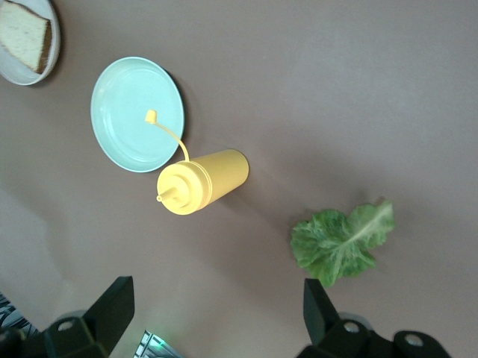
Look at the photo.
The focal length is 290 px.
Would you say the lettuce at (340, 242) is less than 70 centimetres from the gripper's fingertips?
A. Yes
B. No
A. Yes
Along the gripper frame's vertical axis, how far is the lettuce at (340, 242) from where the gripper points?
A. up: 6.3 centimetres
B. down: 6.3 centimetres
B. down: 6.3 centimetres
